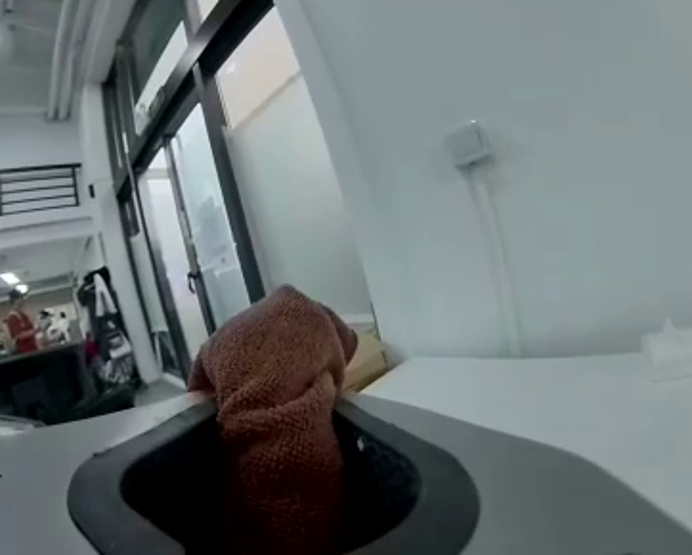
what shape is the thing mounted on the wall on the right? it's a small, roughly square box with a thin strip running down from it.
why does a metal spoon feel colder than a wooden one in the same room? metal conducts heat away from your hand faster than wood does.
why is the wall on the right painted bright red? it's not red, it's a pale white or grey
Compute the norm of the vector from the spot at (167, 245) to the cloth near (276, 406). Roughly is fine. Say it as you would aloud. ten feet
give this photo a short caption a bright white room with tall windows
